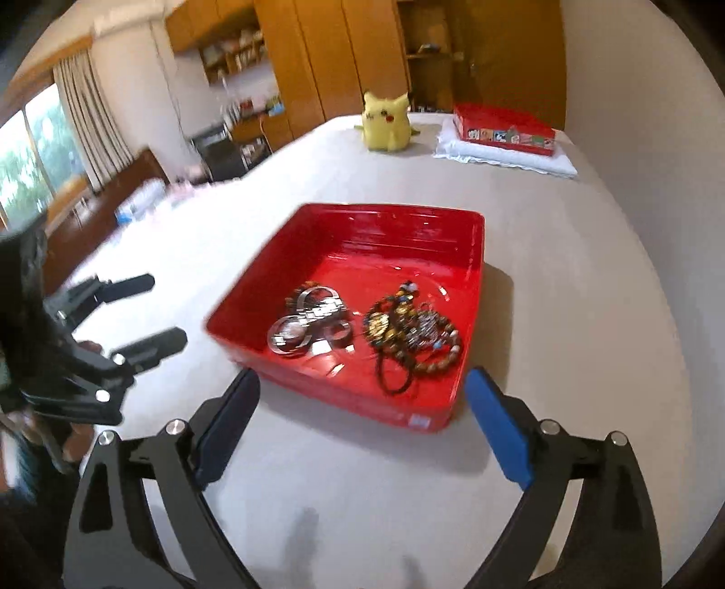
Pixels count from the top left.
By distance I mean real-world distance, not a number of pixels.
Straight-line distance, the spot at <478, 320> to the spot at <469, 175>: 36 cm.
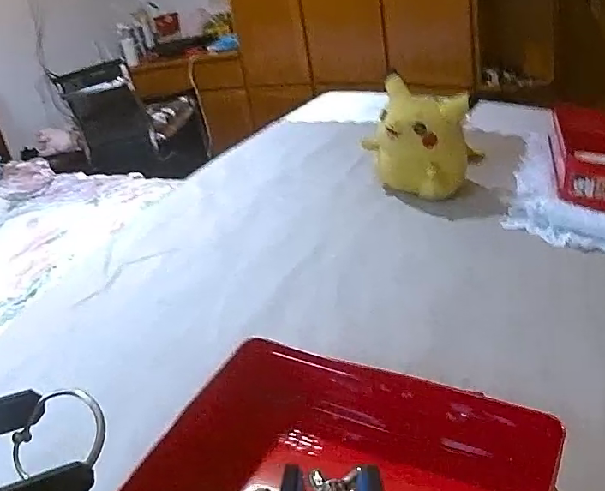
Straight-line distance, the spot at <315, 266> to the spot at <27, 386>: 35 cm.
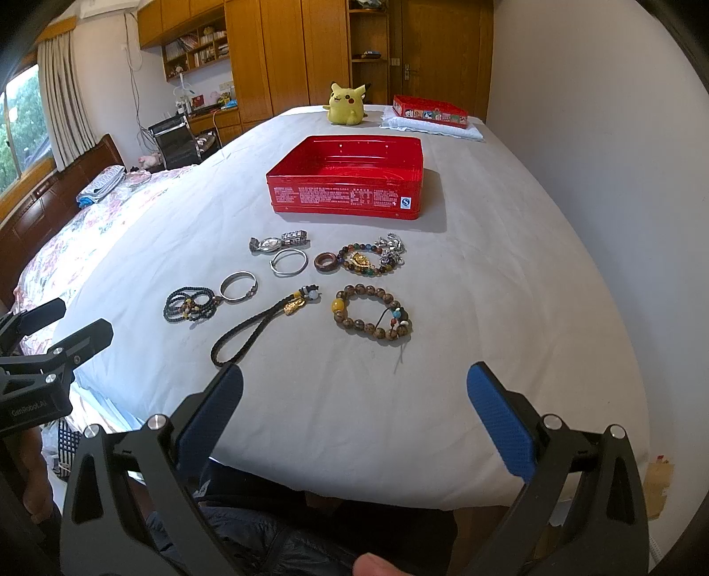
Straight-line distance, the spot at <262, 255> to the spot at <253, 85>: 249 cm.
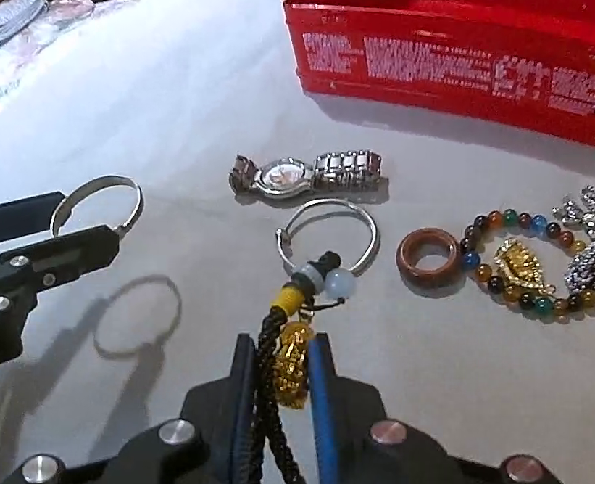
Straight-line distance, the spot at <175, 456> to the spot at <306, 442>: 10 cm.
